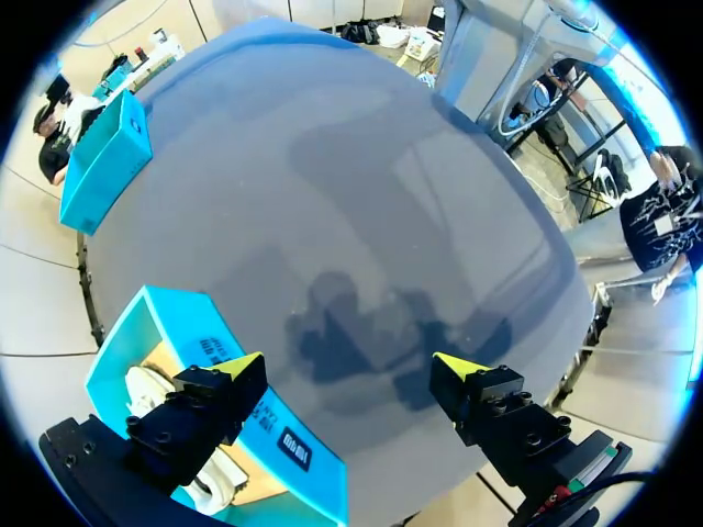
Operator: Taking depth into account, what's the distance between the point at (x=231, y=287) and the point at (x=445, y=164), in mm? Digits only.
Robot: 426
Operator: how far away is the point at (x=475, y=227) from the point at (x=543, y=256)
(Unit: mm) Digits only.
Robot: 184
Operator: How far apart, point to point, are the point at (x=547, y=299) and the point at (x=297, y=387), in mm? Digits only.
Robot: 490
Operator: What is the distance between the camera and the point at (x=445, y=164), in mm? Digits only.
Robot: 373
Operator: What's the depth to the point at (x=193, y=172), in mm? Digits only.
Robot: 359
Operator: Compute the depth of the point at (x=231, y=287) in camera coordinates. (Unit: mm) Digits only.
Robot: 327
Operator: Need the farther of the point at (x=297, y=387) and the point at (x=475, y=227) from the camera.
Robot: point at (x=475, y=227)
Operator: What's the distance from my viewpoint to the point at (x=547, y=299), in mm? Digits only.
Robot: 338
